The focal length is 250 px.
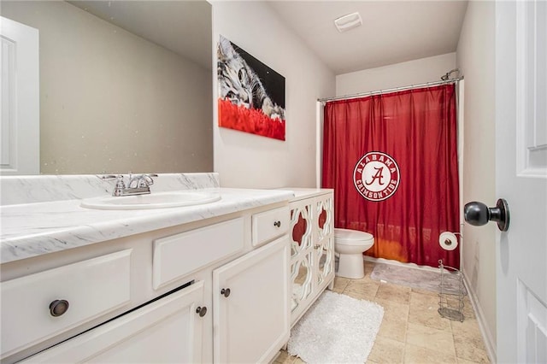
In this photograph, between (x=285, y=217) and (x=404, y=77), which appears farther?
(x=404, y=77)

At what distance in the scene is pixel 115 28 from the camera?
109 centimetres

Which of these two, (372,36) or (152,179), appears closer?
(152,179)

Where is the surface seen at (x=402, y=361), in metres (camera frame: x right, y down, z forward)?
(0.66, 0.92, 1.28)

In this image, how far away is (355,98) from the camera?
8.89 feet

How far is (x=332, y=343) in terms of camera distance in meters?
1.41

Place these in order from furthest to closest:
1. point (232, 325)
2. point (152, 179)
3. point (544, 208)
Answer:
point (152, 179) > point (232, 325) > point (544, 208)

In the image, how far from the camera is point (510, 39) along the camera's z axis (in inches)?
17.8

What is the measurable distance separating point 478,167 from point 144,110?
2.06m

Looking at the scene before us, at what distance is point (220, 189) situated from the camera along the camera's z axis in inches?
58.2

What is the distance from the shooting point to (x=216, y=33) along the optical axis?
154 cm

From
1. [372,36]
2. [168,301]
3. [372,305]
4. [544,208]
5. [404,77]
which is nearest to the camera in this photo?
[544,208]

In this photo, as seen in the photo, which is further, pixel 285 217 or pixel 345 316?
pixel 345 316

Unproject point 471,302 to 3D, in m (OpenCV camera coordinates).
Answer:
(1.44, 0.88, 1.82)

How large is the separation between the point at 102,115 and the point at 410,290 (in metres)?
2.41

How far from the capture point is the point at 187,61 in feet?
4.57

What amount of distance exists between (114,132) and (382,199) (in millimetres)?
2403

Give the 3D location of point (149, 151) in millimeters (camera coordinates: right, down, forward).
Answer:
(-600, -146, 1208)

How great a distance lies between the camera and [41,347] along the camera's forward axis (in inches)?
17.9

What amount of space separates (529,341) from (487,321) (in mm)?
1414

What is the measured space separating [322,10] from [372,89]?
143cm

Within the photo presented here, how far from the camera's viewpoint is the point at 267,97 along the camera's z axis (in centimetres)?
195

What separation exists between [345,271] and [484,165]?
53.4 inches
